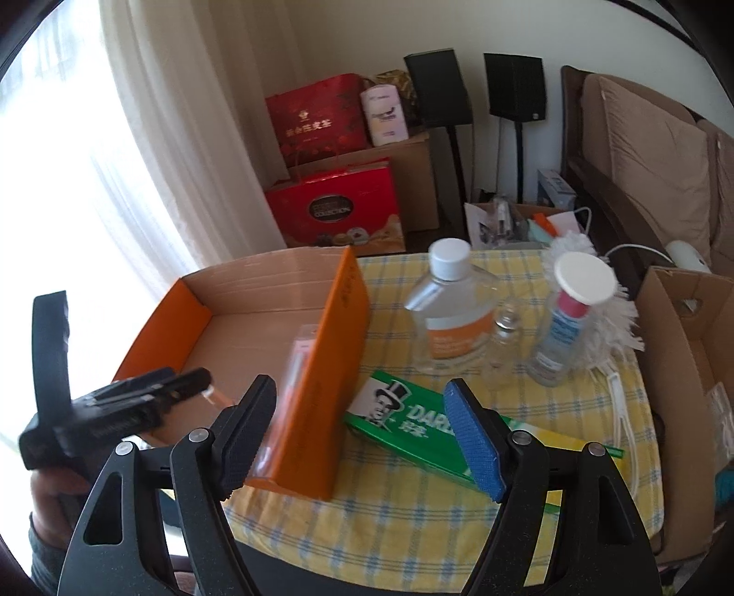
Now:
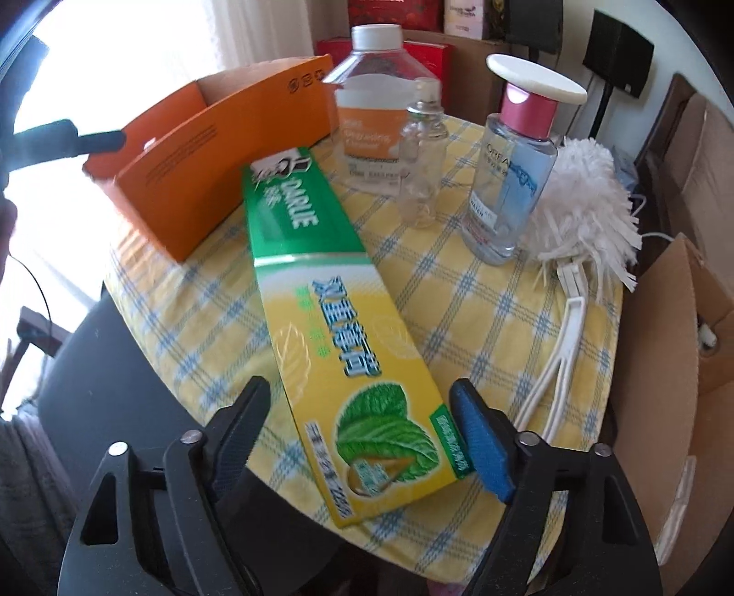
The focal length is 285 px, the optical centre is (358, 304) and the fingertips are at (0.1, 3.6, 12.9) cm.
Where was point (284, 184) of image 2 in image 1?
[410, 415]
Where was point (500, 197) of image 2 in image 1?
[563, 355]
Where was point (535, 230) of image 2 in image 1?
[580, 354]
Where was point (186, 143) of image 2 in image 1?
[306, 411]
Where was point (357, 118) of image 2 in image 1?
[447, 334]
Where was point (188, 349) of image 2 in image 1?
[400, 559]
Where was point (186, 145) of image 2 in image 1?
[308, 412]
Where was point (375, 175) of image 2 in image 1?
[458, 364]
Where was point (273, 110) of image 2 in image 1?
[344, 335]
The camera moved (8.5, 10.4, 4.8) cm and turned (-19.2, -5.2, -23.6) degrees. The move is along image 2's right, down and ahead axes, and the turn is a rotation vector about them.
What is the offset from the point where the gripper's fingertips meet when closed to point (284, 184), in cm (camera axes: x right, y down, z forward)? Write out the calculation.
Same point in image 1: (410, 415)
Lens distortion: too large to triangulate
Depth by eye: about 17.0 cm
Right of the camera: about -4.9 cm
Down from the camera: about -7.8 cm
From the fingertips = (right, down, depth) - fingertips = (-4.9, -7.8, 17.0) - (0.1, 3.6, 12.9) = (-5.0, -11.4, 4.1) cm
Between the fingers? no
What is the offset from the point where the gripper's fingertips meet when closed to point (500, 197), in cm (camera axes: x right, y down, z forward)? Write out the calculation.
Same point in image 1: (563, 355)
Lens distortion: too large to triangulate
Depth by eye: about 13.8 cm
Right of the camera: about 7.9 cm
Down from the camera: about -6.0 cm
From the fingertips = (right, down, depth) - fingertips = (7.9, -6.0, 13.8) - (0.1, 3.6, 12.9) = (7.8, -9.6, 0.9) cm
Between the fingers? no
